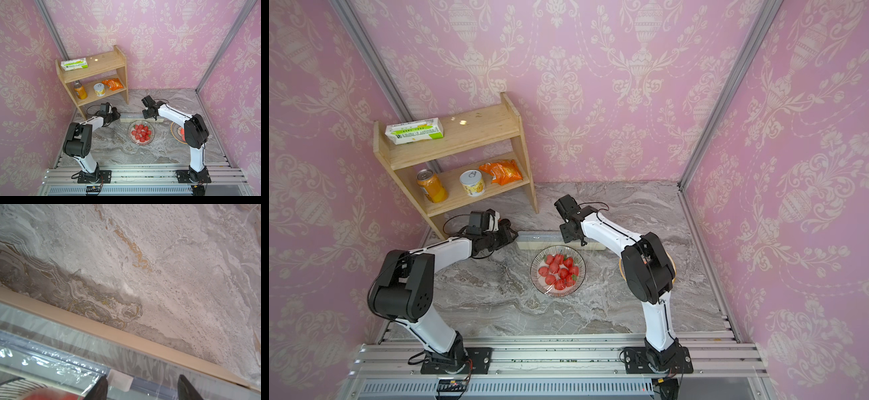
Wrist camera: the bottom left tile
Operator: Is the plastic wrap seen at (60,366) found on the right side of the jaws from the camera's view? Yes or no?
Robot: no
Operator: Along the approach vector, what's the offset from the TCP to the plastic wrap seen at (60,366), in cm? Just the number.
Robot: 0.9
